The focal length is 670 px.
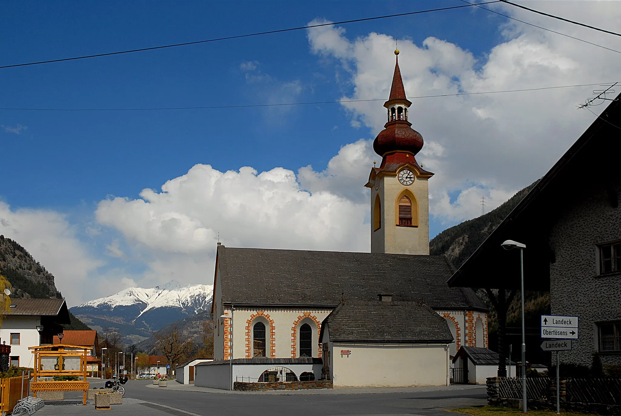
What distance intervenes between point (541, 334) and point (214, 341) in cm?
3948

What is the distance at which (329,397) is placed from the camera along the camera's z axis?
1180 inches

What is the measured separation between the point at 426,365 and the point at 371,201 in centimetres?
2154

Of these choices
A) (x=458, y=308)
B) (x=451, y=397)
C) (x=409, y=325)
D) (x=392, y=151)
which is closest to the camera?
(x=451, y=397)

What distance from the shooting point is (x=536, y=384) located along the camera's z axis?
2100 centimetres

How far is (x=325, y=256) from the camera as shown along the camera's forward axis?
53.2 metres

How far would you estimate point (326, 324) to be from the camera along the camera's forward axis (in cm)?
4216

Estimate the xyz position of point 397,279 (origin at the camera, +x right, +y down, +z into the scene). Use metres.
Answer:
(6.70, 5.52, 51.38)

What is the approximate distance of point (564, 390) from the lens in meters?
19.8

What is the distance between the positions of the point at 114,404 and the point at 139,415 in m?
6.05

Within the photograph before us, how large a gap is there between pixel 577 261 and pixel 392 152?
125 ft

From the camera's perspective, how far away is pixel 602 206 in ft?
68.1

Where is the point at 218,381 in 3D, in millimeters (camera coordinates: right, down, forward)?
(-6106, 11507, 44188)

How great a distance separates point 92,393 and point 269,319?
18676mm

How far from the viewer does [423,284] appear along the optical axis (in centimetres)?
5134

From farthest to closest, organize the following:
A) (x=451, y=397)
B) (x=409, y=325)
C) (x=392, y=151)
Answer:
(x=392, y=151), (x=409, y=325), (x=451, y=397)

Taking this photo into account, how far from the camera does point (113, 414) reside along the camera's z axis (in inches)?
835

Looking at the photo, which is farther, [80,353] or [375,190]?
[375,190]

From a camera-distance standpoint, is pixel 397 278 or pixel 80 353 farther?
pixel 397 278

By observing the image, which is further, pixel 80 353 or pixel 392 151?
pixel 392 151

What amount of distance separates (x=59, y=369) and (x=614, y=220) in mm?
24975

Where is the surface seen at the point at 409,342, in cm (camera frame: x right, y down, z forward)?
(612, 833, 4128)

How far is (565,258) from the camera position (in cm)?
2214
